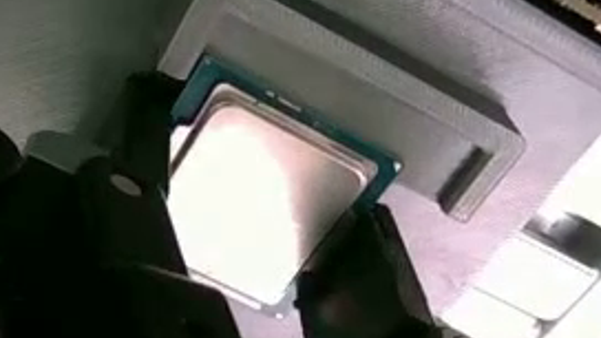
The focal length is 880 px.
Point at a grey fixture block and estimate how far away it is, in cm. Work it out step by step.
Position in the image: (454, 138)
Endpoints: (183, 8), (507, 171)
Span in pixels = √((507 − 183)² + (171 − 8)²) = 363 px
True span ≈ 5.9 cm
Depth = focal length × true span ÷ span in pixels = 880 × 5.9 ÷ 363 = 14.3 cm
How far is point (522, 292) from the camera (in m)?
0.178
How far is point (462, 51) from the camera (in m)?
0.141
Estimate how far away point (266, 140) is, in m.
0.134
